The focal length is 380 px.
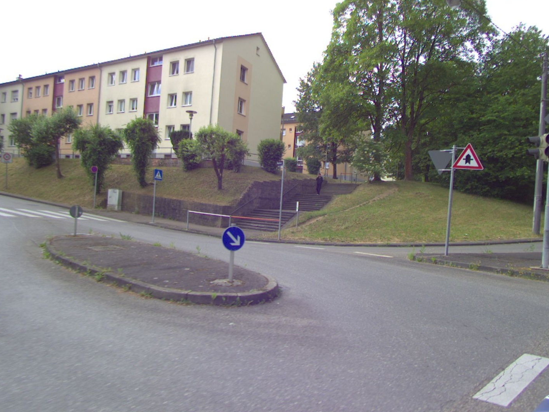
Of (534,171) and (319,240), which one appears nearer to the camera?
(319,240)

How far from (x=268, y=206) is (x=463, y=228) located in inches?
464

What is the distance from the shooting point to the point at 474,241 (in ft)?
61.1

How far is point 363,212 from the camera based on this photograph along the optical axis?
77.0 ft

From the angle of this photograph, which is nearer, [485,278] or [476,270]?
[485,278]

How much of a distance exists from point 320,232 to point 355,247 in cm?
441

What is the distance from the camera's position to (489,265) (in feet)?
32.3

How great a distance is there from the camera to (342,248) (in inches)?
569

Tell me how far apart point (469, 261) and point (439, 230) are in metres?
10.9

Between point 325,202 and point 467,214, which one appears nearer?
point 467,214

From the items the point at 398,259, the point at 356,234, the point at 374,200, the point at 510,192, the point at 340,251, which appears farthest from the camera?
the point at 510,192

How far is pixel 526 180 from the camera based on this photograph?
3004cm

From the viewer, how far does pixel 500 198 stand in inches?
1226

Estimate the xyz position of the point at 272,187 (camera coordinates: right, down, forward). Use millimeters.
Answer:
(-40, -1223, 26834)

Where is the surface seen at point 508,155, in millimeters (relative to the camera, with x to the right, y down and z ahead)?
(17792, -3704, 30285)

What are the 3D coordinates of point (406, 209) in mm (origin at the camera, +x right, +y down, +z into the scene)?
(8326, 225, 24556)

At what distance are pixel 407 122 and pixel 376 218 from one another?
20645 mm

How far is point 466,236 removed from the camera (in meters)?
20.0

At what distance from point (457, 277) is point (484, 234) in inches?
545

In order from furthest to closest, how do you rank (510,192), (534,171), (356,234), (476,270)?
(510,192)
(534,171)
(356,234)
(476,270)

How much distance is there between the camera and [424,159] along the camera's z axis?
59665 mm

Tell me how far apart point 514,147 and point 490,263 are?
74.3 ft

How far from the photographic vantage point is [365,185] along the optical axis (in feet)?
107
